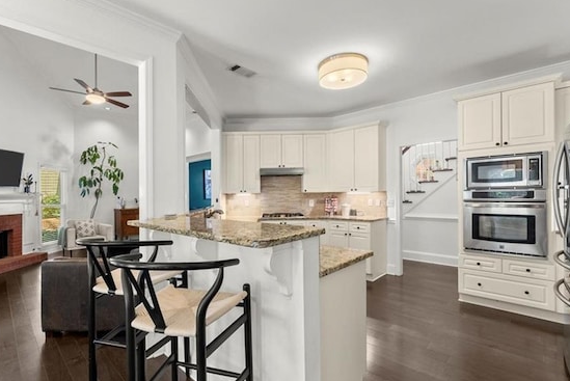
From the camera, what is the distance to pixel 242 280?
1717mm

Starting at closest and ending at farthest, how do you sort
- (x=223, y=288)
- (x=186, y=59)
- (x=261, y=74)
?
1. (x=223, y=288)
2. (x=186, y=59)
3. (x=261, y=74)

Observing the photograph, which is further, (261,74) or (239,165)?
(239,165)

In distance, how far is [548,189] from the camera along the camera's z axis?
3200 mm

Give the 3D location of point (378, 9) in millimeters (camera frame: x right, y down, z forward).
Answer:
(773, -1505, 2569)

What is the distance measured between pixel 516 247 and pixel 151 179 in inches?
150

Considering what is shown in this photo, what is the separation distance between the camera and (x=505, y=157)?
3.44 meters

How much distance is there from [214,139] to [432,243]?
15.5 ft

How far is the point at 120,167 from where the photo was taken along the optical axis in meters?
7.76

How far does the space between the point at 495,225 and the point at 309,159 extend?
304 cm

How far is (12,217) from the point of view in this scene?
5281mm

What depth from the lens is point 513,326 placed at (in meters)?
3.04

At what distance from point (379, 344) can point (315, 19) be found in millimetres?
2903

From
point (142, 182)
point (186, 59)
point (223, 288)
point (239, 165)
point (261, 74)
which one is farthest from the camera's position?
point (239, 165)

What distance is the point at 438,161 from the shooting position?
6499 millimetres

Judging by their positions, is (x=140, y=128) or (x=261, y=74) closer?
(x=140, y=128)

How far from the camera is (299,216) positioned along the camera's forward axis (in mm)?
5434

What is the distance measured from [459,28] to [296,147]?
10.3 feet

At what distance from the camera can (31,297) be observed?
3.65 meters

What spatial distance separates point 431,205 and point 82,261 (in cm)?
609

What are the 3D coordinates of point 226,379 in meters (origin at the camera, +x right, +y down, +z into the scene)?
(-0.37, 1.19, 1.83)

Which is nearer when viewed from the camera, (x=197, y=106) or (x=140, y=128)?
(x=140, y=128)

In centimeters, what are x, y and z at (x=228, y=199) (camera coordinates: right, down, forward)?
(-114, 19, 591)
